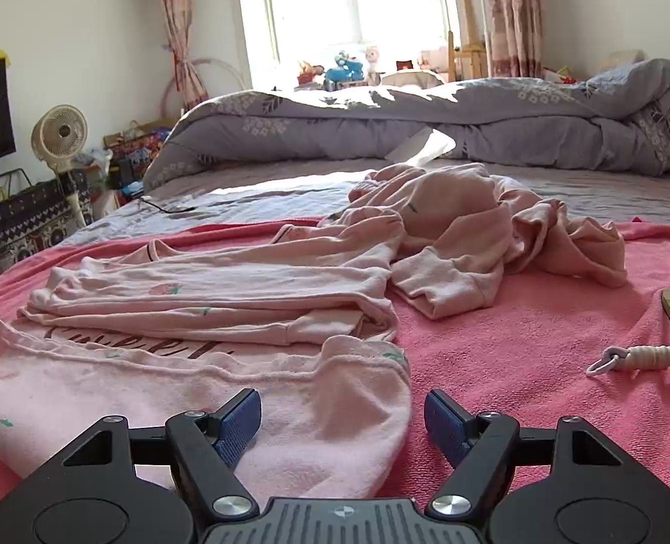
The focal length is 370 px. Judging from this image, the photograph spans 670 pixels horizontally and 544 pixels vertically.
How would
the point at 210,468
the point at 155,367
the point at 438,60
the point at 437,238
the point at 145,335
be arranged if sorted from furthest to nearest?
the point at 438,60
the point at 437,238
the point at 145,335
the point at 155,367
the point at 210,468

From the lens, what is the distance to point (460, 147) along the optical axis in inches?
33.28

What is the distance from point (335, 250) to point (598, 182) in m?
0.652

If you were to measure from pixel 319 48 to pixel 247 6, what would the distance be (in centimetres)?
78.2

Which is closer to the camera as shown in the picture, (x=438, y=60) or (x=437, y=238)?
(x=437, y=238)

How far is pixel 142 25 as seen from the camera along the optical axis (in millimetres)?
2091

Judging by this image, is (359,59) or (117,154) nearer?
(117,154)

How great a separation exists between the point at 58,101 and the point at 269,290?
2212mm

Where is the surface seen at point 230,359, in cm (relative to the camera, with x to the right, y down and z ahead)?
(-6.2, 5.1, 21.1)

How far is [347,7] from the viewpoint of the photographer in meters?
2.597

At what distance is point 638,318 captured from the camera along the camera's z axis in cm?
21.5

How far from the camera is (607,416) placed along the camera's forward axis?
0.451 ft

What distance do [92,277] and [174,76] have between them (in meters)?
2.540

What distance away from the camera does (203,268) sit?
14.18 inches

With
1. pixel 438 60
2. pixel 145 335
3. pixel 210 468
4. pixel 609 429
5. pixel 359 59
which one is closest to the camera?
pixel 210 468

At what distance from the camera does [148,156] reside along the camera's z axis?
6.398ft

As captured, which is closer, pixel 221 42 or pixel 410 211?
pixel 410 211

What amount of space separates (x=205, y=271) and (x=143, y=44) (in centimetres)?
281.0

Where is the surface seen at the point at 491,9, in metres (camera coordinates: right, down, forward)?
(0.903, -1.596, 1.672)

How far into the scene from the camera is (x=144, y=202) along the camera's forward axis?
850 mm

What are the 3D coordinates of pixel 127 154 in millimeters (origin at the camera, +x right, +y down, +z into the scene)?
(-1236, -730, 1924)

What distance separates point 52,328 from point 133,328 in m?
0.121

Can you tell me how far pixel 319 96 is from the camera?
0.981 m
